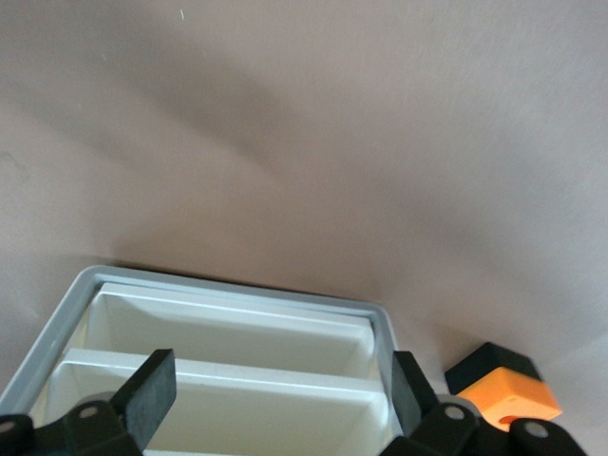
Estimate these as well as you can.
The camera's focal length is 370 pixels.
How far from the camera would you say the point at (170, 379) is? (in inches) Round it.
6in.
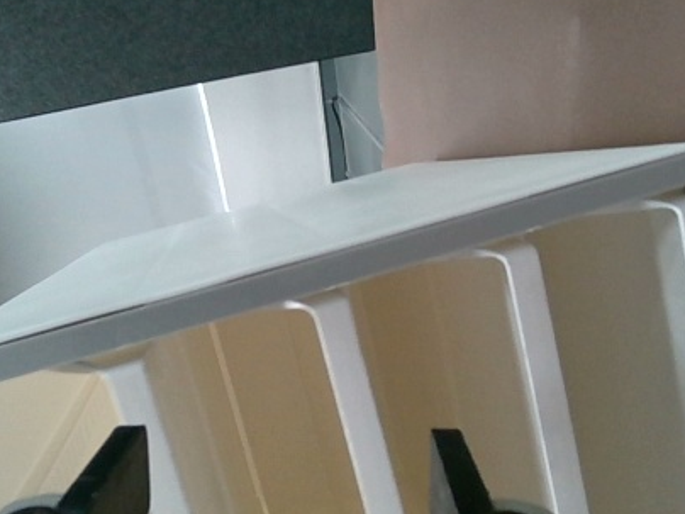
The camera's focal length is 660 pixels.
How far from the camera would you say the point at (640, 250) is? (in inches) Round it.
10in.
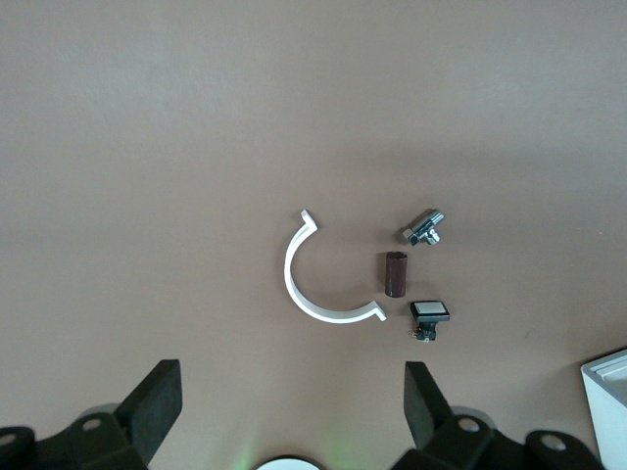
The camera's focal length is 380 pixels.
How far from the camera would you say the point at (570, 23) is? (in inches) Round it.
18in.
